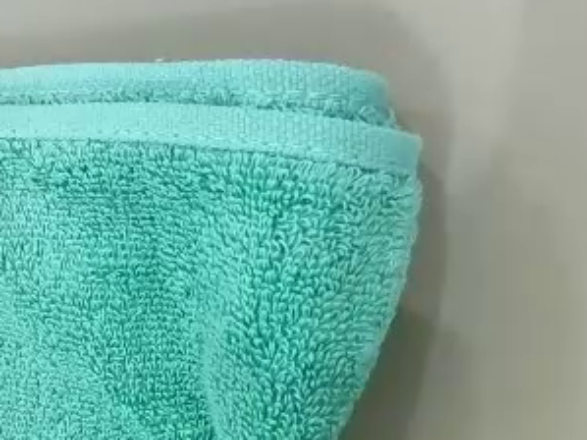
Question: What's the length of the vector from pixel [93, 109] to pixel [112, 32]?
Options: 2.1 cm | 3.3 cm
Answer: 3.3 cm

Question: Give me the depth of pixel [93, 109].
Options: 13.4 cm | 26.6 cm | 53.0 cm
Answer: 13.4 cm

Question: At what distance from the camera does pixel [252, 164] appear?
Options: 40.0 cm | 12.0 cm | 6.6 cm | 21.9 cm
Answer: 12.0 cm

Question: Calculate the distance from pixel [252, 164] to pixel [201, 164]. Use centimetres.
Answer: 1.1 cm

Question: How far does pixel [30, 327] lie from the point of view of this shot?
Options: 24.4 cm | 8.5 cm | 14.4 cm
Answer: 14.4 cm

